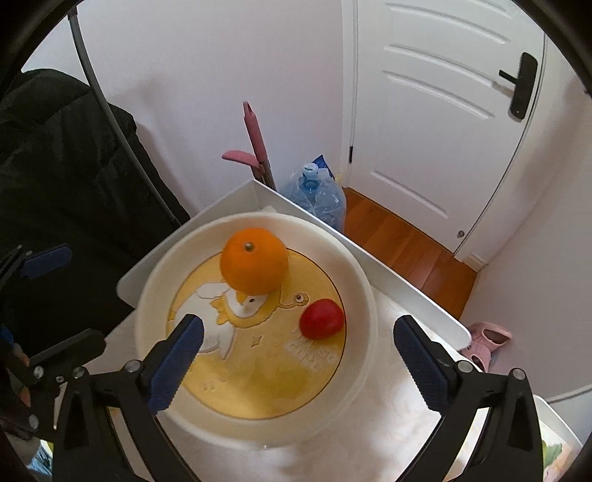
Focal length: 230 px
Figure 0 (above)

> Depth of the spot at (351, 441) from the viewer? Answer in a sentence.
The spot at (351, 441) sits about 0.126 meters away.
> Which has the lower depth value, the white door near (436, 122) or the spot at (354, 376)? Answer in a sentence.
The spot at (354, 376) is closest.
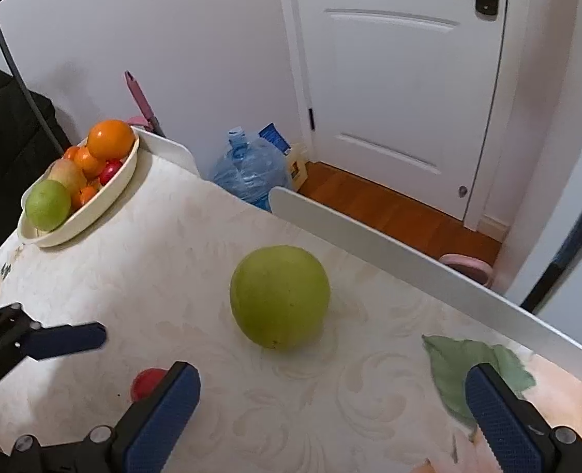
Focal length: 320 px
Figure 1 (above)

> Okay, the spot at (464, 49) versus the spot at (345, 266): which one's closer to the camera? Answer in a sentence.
The nearer one is the spot at (345, 266).
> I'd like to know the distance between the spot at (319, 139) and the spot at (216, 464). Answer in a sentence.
They're about 1.434 meters apart.
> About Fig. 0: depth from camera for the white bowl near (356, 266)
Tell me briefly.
0.174 meters from the camera.
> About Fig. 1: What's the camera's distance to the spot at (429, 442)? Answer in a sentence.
It's 0.120 meters away.
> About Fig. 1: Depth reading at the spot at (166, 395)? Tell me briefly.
Somewhere near 0.084 meters.
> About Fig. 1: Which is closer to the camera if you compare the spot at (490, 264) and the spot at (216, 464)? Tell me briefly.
Looks like the spot at (216, 464).
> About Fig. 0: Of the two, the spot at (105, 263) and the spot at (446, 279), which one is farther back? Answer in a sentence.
The spot at (446, 279) is farther.
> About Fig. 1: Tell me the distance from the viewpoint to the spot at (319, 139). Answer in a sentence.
Its depth is about 1.436 meters.
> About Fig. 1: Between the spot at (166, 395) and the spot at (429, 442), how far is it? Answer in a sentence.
I get 0.124 meters.
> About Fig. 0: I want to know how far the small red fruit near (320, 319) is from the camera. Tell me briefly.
Looks like 0.159 meters.
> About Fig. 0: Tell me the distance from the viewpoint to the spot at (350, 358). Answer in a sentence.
That's 0.149 meters.
